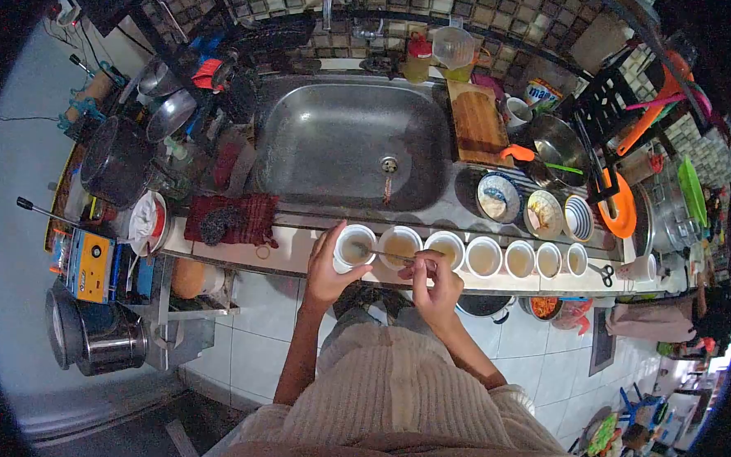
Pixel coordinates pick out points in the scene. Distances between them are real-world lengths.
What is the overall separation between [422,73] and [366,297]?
1.046 meters

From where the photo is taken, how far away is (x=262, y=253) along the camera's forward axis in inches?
19.16

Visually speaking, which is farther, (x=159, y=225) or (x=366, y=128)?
(x=366, y=128)

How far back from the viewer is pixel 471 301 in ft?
3.642

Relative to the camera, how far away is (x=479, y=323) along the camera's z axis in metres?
1.231

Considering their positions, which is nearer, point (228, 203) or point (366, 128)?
point (228, 203)

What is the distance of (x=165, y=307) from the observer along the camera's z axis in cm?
68.6

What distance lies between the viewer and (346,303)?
4.061 ft

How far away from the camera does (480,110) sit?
512 millimetres

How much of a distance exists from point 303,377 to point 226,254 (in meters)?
0.306

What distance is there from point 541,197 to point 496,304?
2.688ft

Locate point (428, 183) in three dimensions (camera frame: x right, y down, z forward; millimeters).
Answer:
(146, -104, 571)

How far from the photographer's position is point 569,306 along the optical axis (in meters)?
1.155

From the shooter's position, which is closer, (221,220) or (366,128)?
(221,220)

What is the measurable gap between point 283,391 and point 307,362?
0.072 metres

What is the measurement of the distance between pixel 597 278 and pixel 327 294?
0.695 m

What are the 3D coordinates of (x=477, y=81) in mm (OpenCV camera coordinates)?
(319, -421, 580)

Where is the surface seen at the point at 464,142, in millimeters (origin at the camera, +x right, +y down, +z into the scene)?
(212, -186, 491)

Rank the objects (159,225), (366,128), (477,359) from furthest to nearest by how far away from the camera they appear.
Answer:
(366,128)
(159,225)
(477,359)

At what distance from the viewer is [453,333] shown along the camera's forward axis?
0.322 meters

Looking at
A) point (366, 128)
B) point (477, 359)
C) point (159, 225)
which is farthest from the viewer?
point (366, 128)

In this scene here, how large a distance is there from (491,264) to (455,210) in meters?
0.151

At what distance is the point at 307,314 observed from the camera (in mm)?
359
